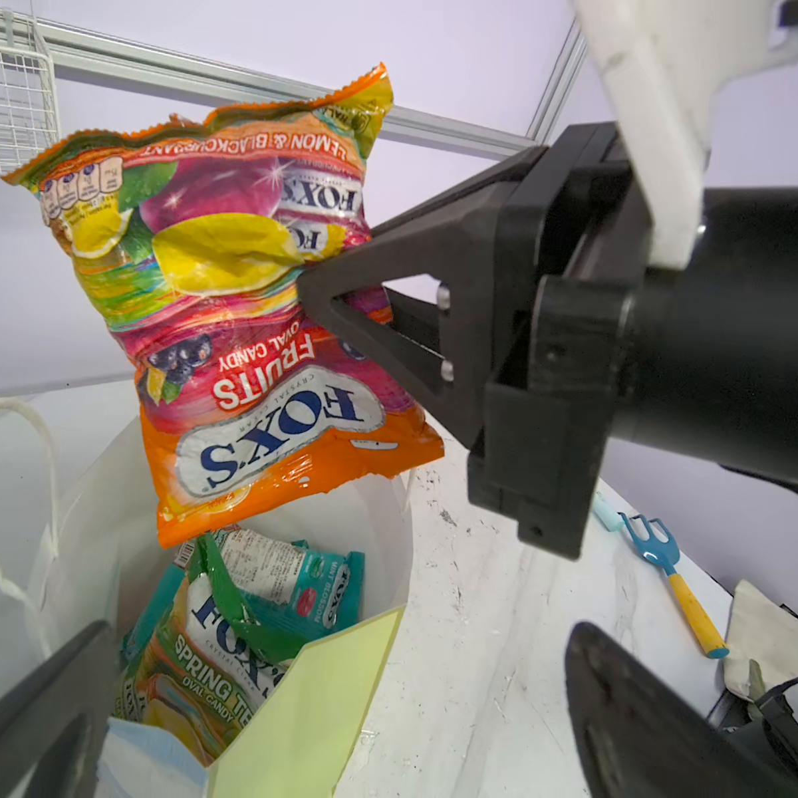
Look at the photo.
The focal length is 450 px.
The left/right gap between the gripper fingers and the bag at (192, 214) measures 1.9 in left.
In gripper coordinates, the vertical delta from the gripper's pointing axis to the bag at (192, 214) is 2.8 in up.
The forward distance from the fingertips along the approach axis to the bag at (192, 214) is 3.4 in.
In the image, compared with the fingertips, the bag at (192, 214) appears higher.
